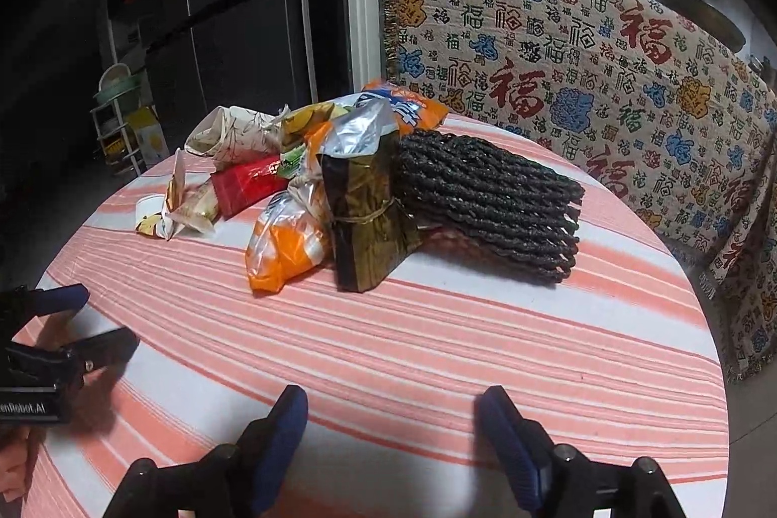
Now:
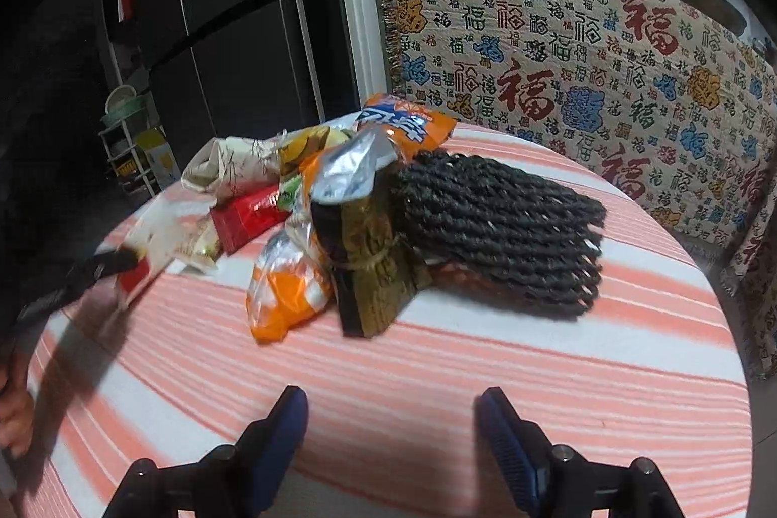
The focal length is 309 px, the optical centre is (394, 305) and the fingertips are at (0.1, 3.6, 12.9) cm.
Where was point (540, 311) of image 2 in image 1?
[521, 276]
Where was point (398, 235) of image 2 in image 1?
[394, 198]
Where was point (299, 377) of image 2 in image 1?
[295, 326]
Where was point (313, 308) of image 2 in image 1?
[311, 261]
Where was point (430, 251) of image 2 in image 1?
[421, 216]
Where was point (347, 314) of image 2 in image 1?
[344, 267]
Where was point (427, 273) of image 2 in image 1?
[418, 237]
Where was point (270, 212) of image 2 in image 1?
[269, 181]
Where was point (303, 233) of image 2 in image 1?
[305, 193]
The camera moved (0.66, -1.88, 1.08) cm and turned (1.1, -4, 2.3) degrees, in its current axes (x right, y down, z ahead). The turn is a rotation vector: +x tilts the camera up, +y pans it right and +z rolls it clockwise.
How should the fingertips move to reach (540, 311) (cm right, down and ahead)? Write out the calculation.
In image 1: (521, 276)
Lens distortion: small
Corrected for the turn = (521, 276) rotated by (-1.1, 4, -2.3) degrees = (546, 275)
Parallax in y = 275 − 311 = -36 px
Pixels from centre = 275 − 305 = -30 px
Depth = (focal length × move down − pixels from centre × move ahead) ÷ parallax = (309 × (-1.88) − (-30) × 1.08) ÷ (-36) = (-580.92 − (-32.4)) ÷ (-36) = -548.52 ÷ (-36) = 15.2 cm
Right of the camera ≈ 7.8 cm
Down from the camera ≈ 0.3 cm
From the fingertips = (right, down, depth) − fingertips = (7.8, 0.3, 15.2) − (0.1, 3.6, 12.9) = (7.7, -3.3, 2.3) cm
Between the fingers? no
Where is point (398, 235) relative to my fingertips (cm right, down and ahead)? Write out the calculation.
In image 1: (394, 198)
Lens distortion: too large to triangulate
Estimated depth ≈ 13.7 cm
Right of the camera = (x − centre x) × depth ÷ focal length = (398 − 394) × 13.7 ÷ 309 = 0.2 cm
Down from the camera = (y − centre y) × depth ÷ focal length = (235 − 305) × 13.7 ÷ 309 = -3.1 cm
From the fingertips = (right, down, depth) − fingertips = (0.2, -3.1, 13.7) − (0.1, 3.6, 12.9) = (0.1, -6.7, 0.8) cm
Between the fingers? no
